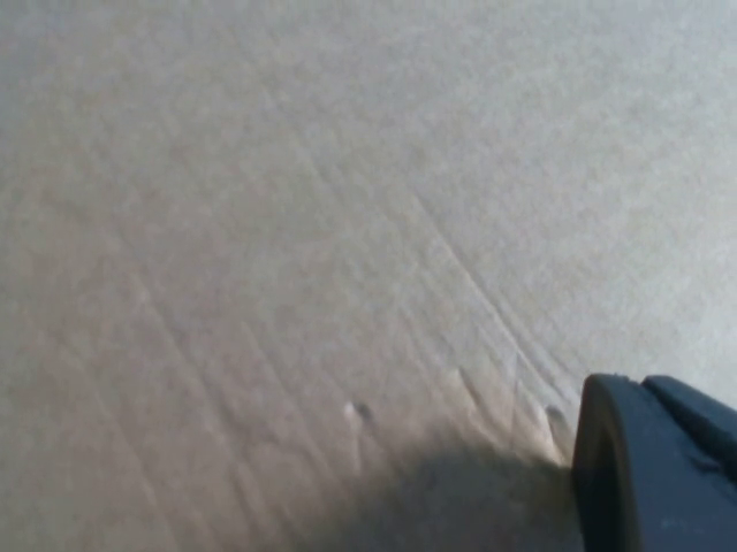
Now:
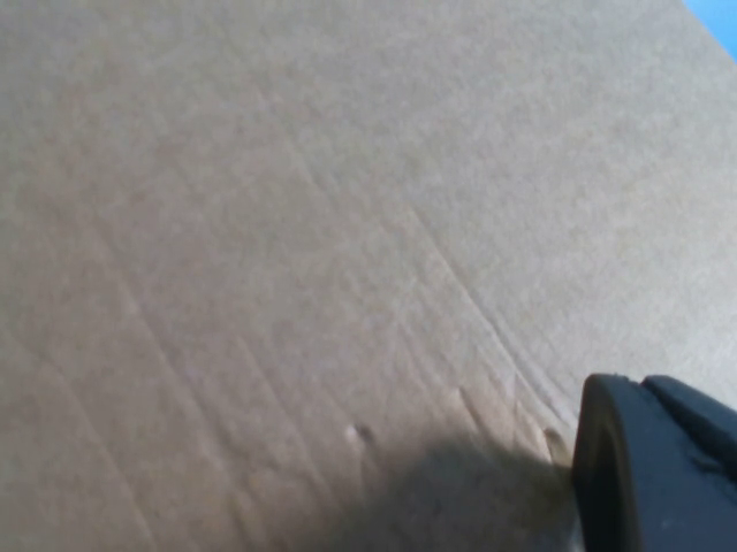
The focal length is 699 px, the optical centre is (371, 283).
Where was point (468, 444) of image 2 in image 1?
[465, 420]
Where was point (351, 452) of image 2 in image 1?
[349, 428]
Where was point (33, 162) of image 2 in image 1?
[54, 167]
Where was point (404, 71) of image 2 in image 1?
[412, 64]
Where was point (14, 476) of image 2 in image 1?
[34, 448]
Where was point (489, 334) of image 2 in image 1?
[491, 315]
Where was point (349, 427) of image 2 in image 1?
[347, 405]
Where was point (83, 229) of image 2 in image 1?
[99, 226]
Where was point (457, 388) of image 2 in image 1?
[457, 368]
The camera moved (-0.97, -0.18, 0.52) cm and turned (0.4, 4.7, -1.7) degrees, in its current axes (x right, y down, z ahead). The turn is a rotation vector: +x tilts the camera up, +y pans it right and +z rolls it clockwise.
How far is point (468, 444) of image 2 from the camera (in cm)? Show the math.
In image 1: (465, 420)
Lens distortion: small
Without the rotation = (465, 420) rotated by (-0.4, -4.7, 1.7) degrees = (403, 426)
Shift in x = 403 - 468 = -65 px
Pixels from centre = 403 - 371 = 32 px
Depth = (focal length * move right - pixels from centre * move ahead) / shift = (699 * (-0.97) - 32 * 0.52) / (-65) = (-678.03 - 16.64) / (-65) = -694.67 / (-65) = 10.7 cm
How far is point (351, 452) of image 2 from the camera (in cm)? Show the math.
In image 1: (349, 428)
Lens distortion: small
Without the rotation = (349, 428) rotated by (-0.4, -4.7, 1.7) degrees = (287, 432)
Shift in x = 287 - 351 = -64 px
Pixels from centre = 287 - 371 = -84 px
Depth = (focal length * move right - pixels from centre * move ahead) / shift = (699 * (-0.97) - (-84) * 0.52) / (-64) = (-678.03 - (-43.68)) / (-64) = -634.35 / (-64) = 9.9 cm
